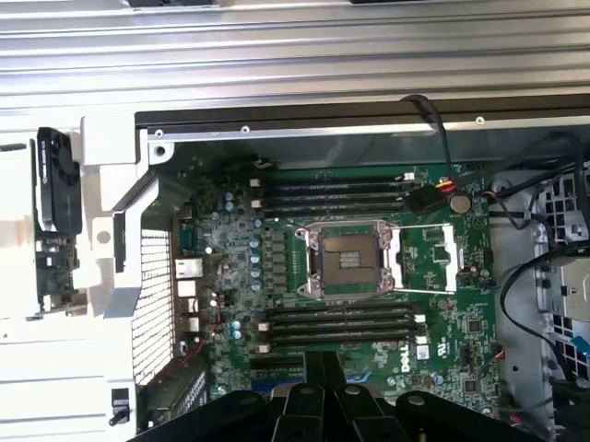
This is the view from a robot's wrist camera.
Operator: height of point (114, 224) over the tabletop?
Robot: 153 millimeters.
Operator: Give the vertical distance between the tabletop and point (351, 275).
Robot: 16 millimeters.
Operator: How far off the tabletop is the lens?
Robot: 376 millimeters.
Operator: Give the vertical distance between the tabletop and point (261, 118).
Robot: 168 millimeters.
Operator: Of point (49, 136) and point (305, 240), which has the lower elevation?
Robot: Point (305, 240).
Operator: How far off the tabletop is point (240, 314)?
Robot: 15 millimeters.
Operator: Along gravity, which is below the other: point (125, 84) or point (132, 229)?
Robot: Point (125, 84).
